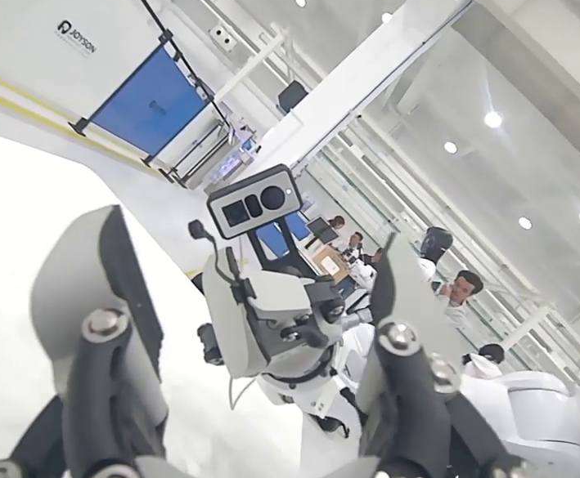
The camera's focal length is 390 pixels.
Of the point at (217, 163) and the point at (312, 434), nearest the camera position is the point at (312, 434).
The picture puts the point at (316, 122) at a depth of three hundred seventy-one centimetres.
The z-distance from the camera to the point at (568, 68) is three hundred fifty-four centimetres.
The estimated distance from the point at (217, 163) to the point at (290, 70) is one hundred sixty-six centimetres.
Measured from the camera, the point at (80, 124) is three hundred thirteen centimetres away.
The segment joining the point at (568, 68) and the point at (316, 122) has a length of two hundred twenty-eight centimetres.
